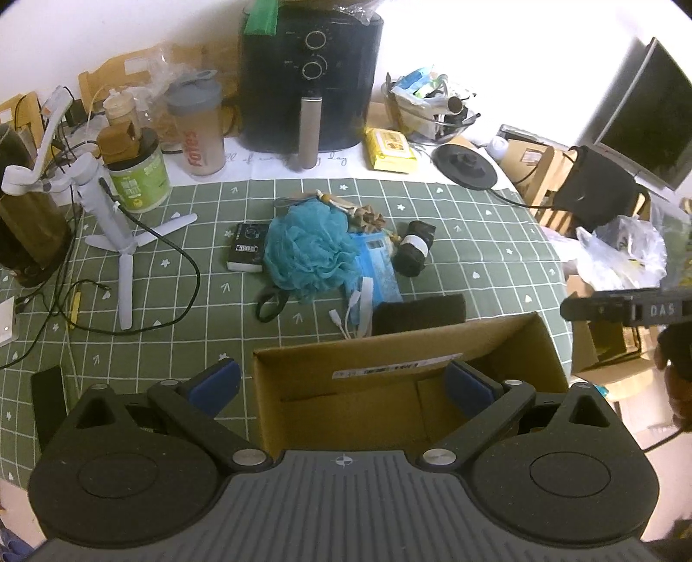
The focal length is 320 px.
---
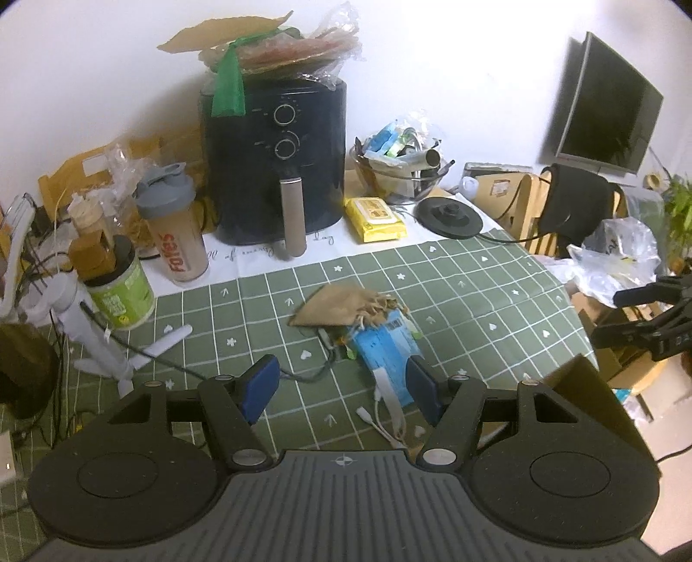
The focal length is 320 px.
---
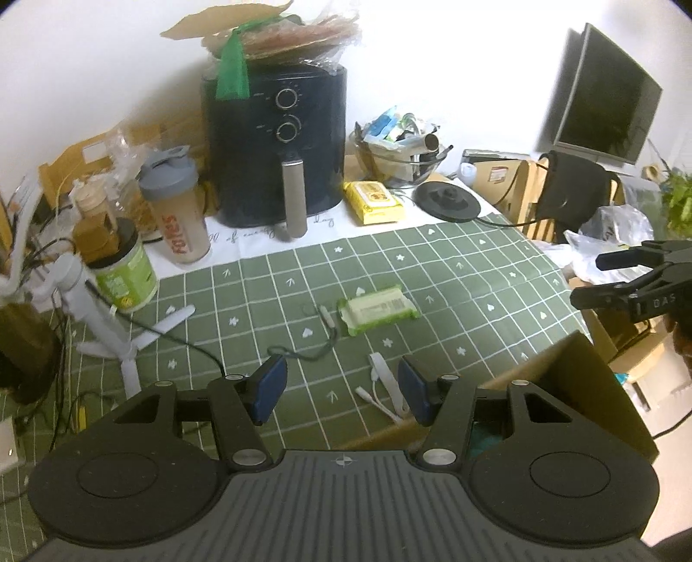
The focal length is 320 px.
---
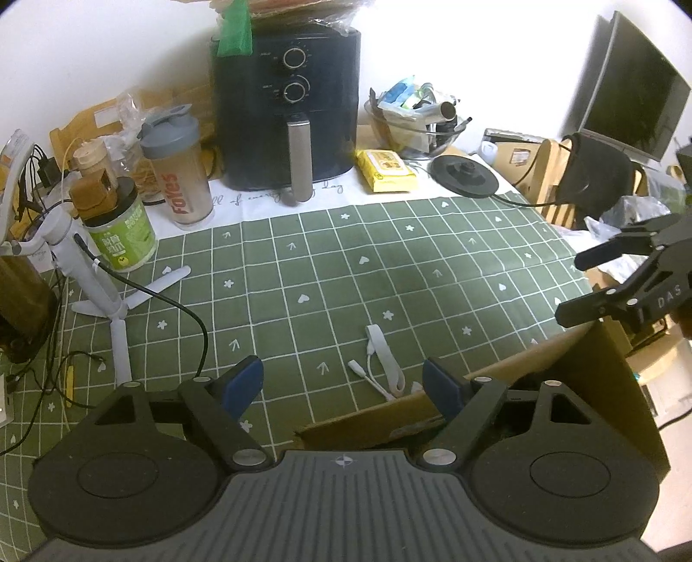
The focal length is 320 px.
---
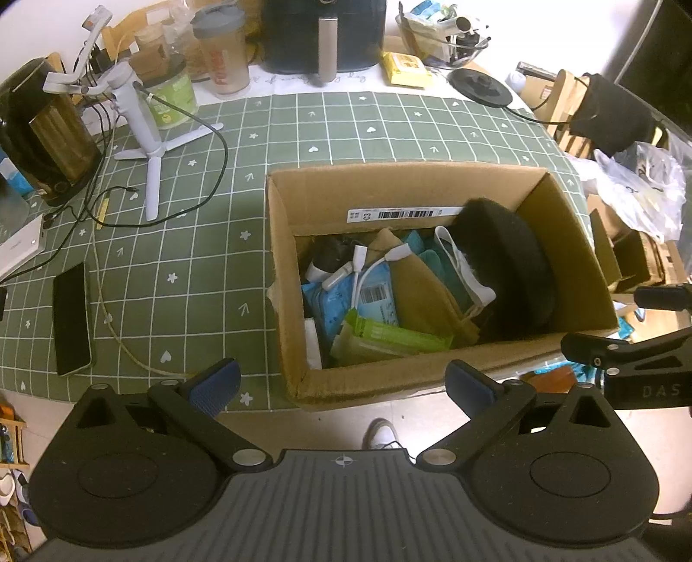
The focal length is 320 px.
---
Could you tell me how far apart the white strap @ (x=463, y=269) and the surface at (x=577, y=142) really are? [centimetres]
About 72.0 cm.

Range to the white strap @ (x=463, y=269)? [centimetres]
About 27.5 cm.

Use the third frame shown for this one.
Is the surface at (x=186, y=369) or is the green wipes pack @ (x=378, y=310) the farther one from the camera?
The green wipes pack @ (x=378, y=310).

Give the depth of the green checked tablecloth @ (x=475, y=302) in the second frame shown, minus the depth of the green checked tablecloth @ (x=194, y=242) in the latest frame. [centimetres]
12.4 cm.

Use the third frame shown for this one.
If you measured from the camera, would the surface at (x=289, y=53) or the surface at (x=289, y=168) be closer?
The surface at (x=289, y=53).

